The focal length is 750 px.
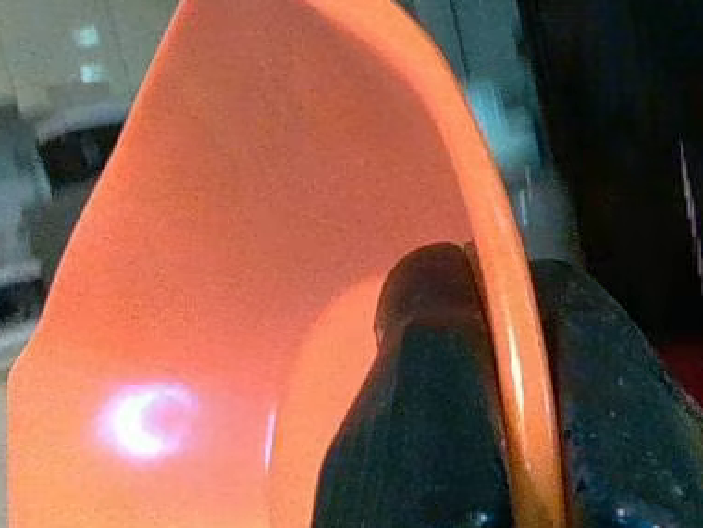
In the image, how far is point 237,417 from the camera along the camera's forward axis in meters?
0.19

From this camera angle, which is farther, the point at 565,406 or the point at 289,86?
the point at 289,86

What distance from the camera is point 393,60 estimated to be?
0.08 m

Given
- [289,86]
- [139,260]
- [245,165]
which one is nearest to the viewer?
[289,86]

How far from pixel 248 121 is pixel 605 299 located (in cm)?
8.6

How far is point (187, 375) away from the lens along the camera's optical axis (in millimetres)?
198

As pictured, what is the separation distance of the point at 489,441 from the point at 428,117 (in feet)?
0.12

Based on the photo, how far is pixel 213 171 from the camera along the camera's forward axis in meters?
0.16

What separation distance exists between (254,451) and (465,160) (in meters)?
0.13

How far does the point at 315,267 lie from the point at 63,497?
0.10m

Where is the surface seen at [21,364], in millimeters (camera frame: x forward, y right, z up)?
(212, -87, -26)

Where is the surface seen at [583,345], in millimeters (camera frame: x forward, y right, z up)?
(66, 21, -7)

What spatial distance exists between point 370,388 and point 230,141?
9.2 centimetres

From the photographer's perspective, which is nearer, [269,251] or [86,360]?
[269,251]

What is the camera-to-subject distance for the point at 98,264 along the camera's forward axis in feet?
0.64

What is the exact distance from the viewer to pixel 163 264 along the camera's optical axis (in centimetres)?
18.6

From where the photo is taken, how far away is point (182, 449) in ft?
0.66

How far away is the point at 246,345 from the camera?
0.610 feet

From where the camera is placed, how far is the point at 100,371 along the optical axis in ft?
0.68

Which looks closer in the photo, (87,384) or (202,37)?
(202,37)

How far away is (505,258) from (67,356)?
167 millimetres

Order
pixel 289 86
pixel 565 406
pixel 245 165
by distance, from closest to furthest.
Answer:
1. pixel 565 406
2. pixel 289 86
3. pixel 245 165

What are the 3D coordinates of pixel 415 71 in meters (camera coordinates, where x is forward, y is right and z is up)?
(0.081, 0.007, 0.021)
